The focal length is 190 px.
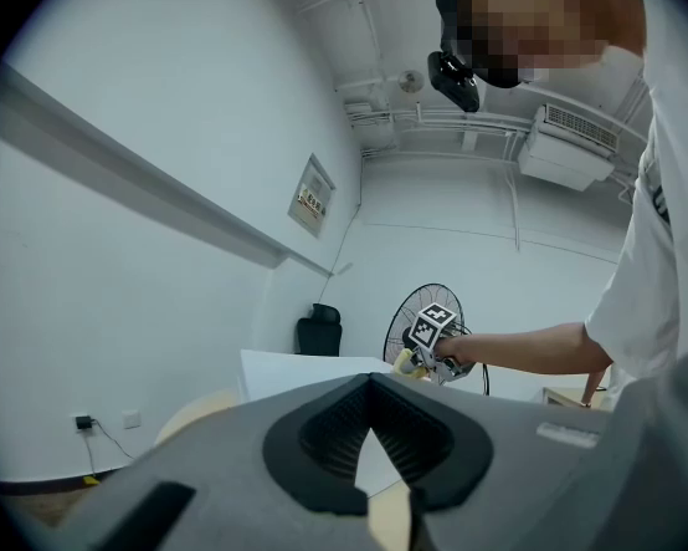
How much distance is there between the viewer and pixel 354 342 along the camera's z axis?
1.77 meters

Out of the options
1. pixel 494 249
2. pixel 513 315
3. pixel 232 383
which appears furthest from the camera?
pixel 494 249

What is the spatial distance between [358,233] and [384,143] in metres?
1.15

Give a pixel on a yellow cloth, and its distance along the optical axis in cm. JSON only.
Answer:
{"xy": [402, 356], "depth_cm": 45.4}

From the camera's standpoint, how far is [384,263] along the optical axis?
73.02 inches

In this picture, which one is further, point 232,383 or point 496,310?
point 496,310

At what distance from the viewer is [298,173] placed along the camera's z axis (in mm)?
1257

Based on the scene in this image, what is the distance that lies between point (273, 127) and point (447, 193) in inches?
68.89

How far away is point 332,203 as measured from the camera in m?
1.72

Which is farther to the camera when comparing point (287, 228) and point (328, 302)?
point (328, 302)

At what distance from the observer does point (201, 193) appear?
724 mm

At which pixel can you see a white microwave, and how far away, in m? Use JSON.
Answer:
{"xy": [297, 373], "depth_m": 0.368}

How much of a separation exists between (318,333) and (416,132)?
2.49 m

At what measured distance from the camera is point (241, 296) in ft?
3.85

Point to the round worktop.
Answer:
[199, 416]

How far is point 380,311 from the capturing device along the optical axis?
5.741ft

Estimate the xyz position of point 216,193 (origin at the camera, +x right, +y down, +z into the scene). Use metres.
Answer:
(-0.610, -0.391, 0.788)

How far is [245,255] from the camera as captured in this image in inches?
45.94

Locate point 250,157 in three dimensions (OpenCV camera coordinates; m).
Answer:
(-0.521, -0.643, 0.901)

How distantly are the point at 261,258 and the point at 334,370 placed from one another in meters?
1.08
